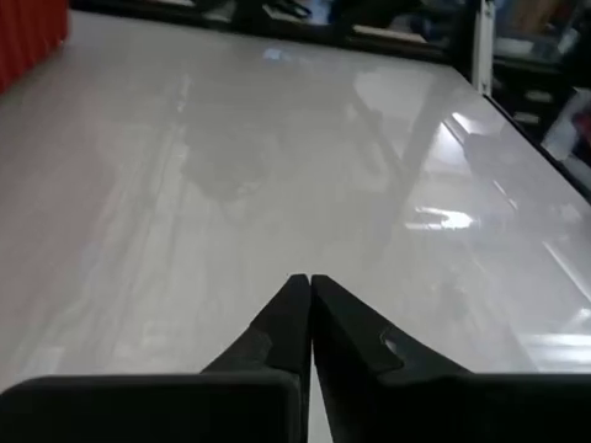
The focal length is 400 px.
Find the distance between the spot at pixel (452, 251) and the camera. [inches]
13.3 inches.
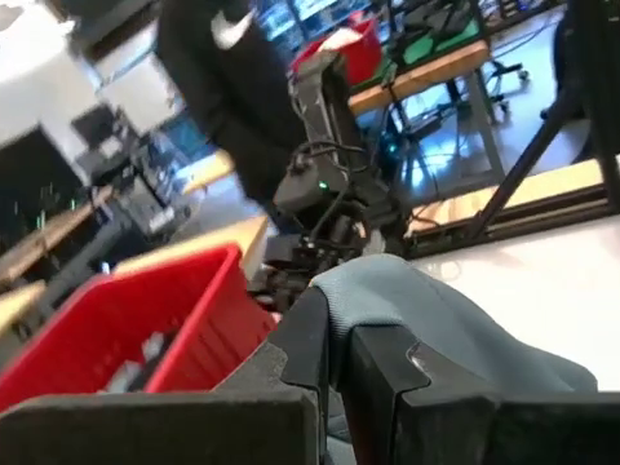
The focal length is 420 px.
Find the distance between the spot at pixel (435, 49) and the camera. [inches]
74.9 inches.
